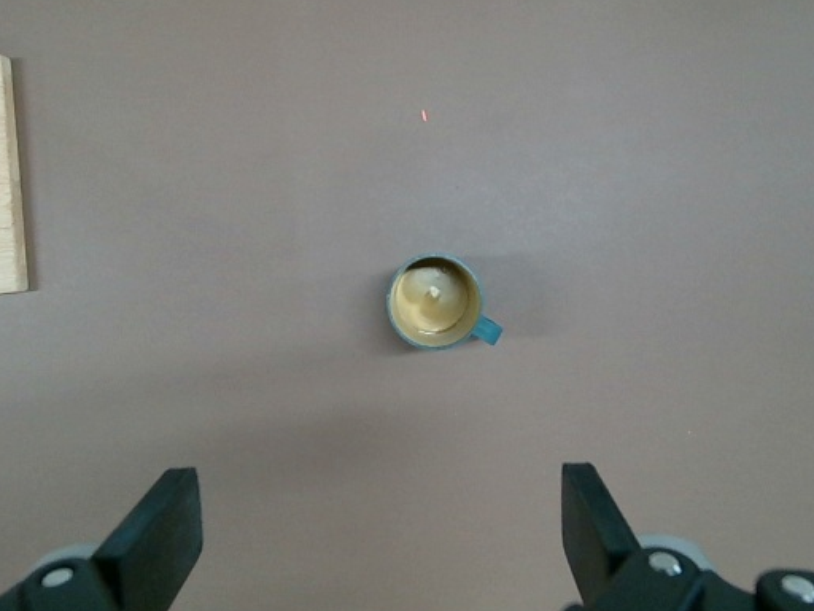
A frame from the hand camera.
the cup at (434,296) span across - 93 mm
